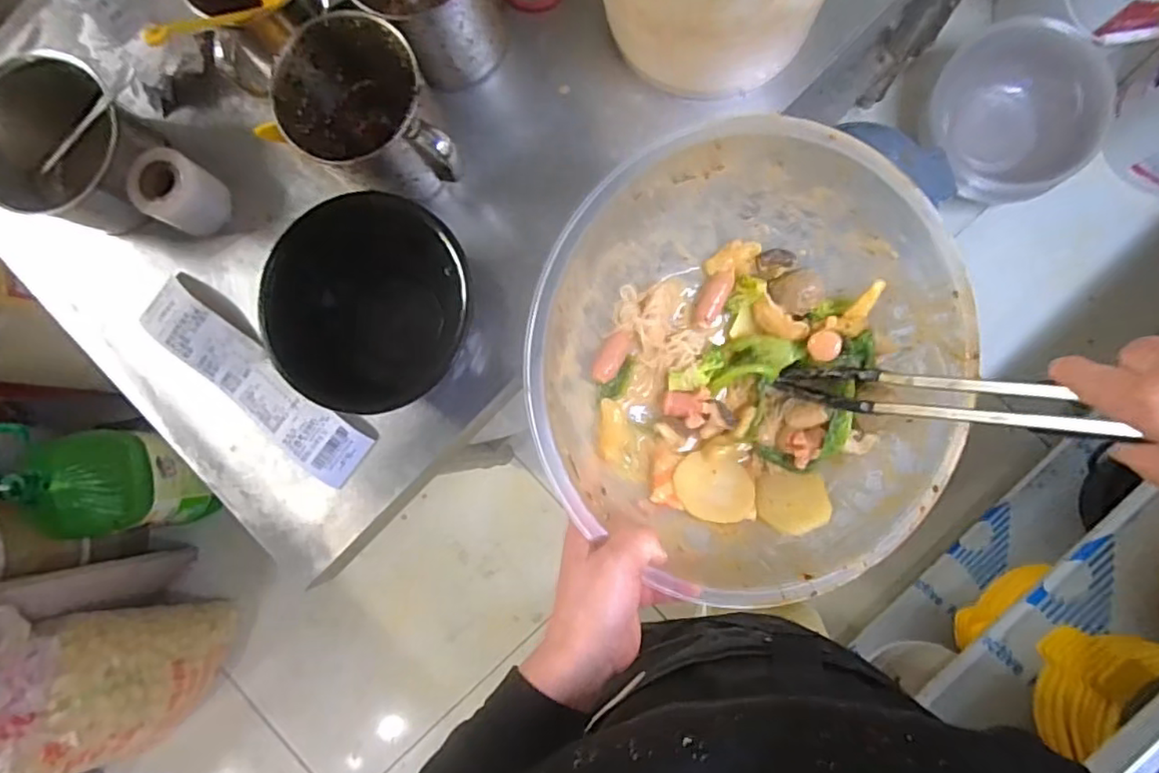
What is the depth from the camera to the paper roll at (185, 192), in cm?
55.2
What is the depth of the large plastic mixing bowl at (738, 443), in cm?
41.8
